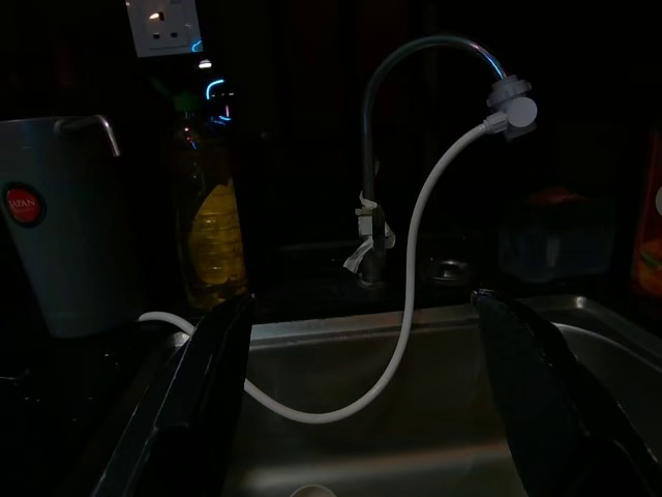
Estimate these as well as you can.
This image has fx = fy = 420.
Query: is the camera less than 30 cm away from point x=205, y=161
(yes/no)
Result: no
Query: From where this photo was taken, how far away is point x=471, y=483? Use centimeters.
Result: 49.5 cm
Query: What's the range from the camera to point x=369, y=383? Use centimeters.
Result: 50.4 cm
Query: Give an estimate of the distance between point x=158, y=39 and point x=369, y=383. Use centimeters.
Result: 48.0 cm
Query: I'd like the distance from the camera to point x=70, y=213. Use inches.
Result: 16.7 in
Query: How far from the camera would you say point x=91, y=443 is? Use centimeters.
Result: 31.9 cm
